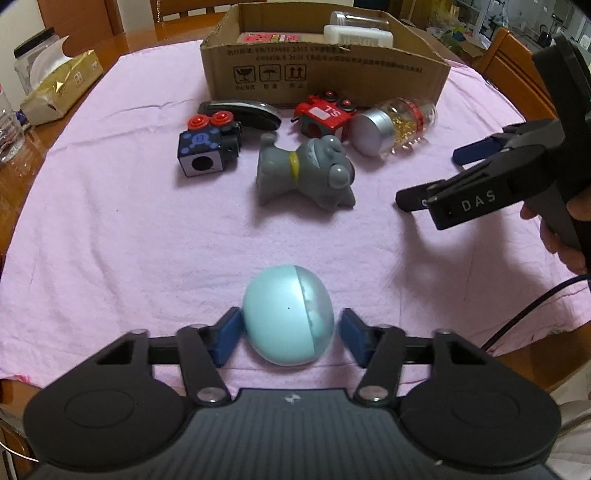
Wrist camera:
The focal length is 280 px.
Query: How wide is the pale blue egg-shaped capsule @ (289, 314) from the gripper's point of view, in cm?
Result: 4.8 cm
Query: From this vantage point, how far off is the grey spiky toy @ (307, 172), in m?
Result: 0.175 m
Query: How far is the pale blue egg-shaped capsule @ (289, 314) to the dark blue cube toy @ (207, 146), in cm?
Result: 13.9 cm
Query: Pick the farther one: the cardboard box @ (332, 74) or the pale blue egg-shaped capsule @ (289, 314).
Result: The cardboard box
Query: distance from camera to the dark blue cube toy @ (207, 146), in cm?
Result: 19.2 cm
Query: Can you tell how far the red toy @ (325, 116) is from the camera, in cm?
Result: 21.4 cm
